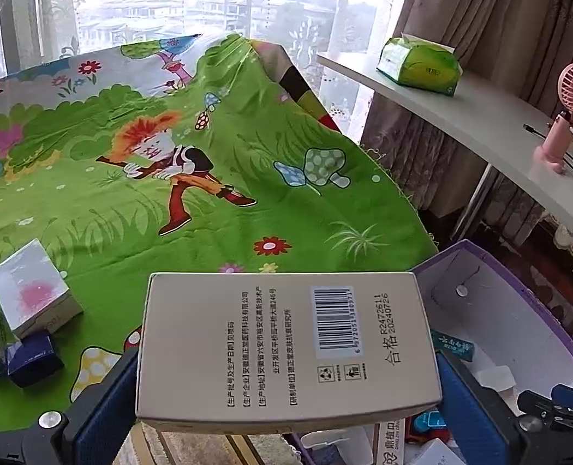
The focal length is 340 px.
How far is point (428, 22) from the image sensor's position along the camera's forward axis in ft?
2.342

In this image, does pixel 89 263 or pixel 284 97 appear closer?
pixel 89 263

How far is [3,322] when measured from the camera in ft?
0.752

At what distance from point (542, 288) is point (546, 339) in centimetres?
144.1

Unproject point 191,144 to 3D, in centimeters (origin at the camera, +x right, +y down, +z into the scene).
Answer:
(-13.7, -12.9, 46.5)

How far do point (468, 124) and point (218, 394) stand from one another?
529mm

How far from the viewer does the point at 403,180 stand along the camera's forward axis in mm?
1162

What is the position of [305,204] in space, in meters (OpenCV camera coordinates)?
(0.021, -0.031, 0.372)

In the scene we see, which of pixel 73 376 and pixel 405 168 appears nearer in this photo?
pixel 73 376

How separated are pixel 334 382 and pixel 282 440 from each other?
0.126m

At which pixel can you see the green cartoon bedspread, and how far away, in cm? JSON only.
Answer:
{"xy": [105, 203], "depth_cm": 36.7}

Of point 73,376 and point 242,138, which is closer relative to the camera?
point 73,376

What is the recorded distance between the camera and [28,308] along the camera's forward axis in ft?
0.694

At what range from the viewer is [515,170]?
0.368 metres

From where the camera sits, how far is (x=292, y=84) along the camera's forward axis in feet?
1.418

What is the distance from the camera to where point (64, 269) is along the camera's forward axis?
0.938ft

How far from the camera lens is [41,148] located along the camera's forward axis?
428 millimetres

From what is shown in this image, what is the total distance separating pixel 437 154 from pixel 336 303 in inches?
46.74

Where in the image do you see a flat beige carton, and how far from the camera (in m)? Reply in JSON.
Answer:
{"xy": [290, 350], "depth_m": 0.095}
